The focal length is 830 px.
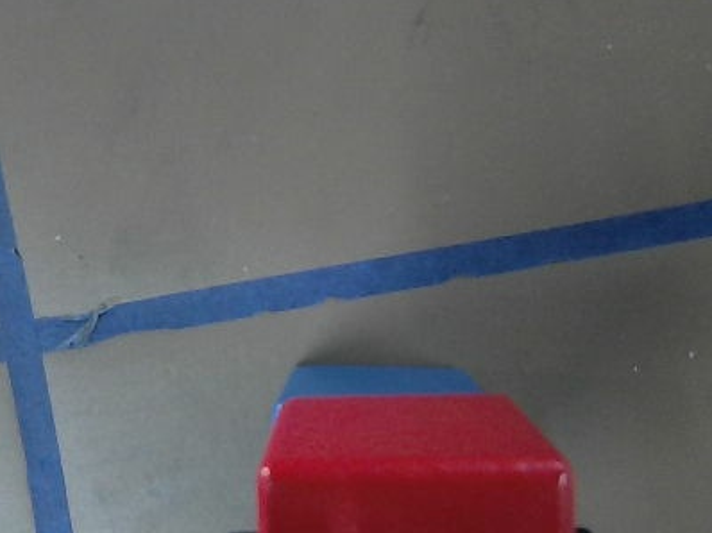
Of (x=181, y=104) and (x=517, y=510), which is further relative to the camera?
(x=181, y=104)

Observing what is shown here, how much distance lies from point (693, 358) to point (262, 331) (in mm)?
118

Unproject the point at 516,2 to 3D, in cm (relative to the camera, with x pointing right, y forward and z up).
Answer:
(4.3, 22.4, 7.1)

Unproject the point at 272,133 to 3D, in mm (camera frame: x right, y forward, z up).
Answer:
(-23, 226, 36)

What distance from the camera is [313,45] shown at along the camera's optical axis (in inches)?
8.86

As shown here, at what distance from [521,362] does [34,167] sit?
0.471ft

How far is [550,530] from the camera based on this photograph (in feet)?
0.438

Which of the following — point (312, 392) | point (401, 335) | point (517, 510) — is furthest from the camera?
point (401, 335)

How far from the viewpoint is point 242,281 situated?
0.228 m

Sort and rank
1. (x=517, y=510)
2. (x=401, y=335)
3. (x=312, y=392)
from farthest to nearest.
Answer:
(x=401, y=335)
(x=312, y=392)
(x=517, y=510)

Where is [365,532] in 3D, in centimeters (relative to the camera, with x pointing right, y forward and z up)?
(0.2, 13.3, -4.3)

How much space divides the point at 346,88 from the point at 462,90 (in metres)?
0.031

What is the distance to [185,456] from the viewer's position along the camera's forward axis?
9.08 inches

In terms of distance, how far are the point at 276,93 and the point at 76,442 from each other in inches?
4.39

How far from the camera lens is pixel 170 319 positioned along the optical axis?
0.229 metres

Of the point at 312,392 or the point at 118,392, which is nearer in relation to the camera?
the point at 312,392

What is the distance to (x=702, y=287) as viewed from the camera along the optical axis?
0.747 ft

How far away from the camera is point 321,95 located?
226mm

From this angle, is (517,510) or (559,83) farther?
(559,83)

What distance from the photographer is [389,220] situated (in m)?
0.227

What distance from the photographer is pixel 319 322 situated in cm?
22.9

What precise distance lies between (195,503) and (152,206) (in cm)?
8.3
